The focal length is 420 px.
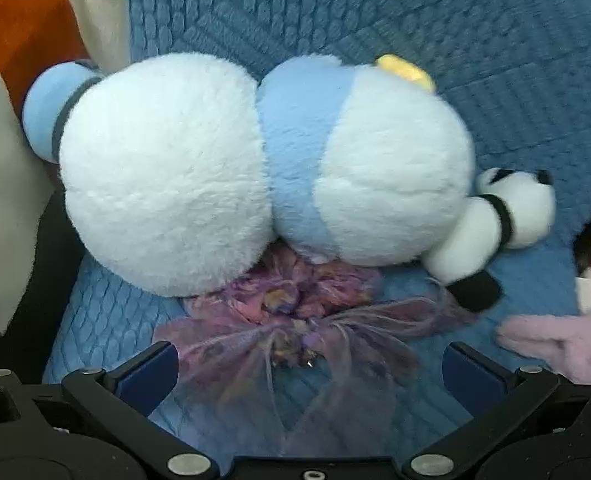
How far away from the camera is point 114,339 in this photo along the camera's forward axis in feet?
0.733

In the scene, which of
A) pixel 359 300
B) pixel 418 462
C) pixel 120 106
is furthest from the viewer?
pixel 359 300

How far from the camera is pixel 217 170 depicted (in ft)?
0.605

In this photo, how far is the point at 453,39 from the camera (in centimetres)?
20.9

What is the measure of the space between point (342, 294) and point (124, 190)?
0.130 m

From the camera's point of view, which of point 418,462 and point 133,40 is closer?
point 418,462

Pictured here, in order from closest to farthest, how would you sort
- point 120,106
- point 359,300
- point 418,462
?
1. point 418,462
2. point 120,106
3. point 359,300

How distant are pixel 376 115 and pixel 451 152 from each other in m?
0.041

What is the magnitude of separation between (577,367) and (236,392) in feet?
0.737

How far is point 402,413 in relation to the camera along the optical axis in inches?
8.11

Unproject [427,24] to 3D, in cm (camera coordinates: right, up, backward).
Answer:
(7.7, 12.9, -20.7)

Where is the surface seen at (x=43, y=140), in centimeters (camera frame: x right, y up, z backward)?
(-14.4, 5.7, -19.4)

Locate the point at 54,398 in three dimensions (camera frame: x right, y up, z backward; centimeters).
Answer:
(-5.6, -3.6, -7.6)

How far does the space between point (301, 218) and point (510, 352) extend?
169 mm

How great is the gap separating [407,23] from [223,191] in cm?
14.8

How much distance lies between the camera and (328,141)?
0.188 metres

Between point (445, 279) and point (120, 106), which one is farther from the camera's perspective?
point (445, 279)

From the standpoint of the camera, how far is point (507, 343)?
0.784ft

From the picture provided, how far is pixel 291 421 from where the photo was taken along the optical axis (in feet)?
0.654

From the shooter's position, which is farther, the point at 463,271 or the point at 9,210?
the point at 463,271

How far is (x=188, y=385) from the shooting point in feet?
0.676

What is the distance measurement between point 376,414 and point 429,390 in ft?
0.129

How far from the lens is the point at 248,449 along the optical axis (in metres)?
0.187
